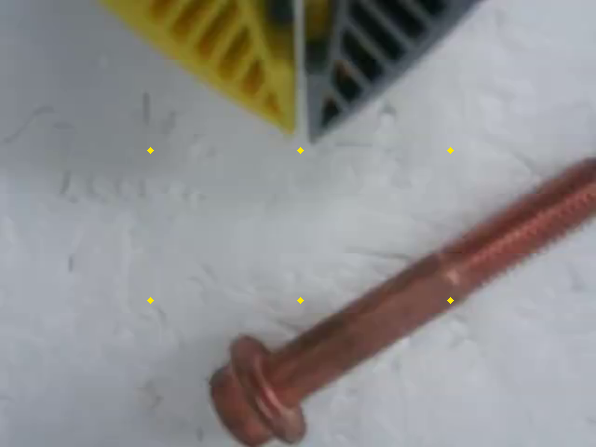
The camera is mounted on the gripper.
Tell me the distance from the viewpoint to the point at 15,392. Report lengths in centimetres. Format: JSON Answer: {"estimate_cm": 14.3}
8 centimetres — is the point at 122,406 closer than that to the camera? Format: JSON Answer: {"estimate": false}
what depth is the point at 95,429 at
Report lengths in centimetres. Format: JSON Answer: {"estimate_cm": 14.0}
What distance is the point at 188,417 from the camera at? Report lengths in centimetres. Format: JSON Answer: {"estimate_cm": 14.1}
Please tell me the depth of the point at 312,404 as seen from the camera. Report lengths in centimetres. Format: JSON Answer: {"estimate_cm": 14.1}
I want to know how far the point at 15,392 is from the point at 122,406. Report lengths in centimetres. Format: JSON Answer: {"estimate_cm": 3.7}
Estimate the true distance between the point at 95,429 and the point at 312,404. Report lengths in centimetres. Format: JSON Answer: {"estimate_cm": 7.2}
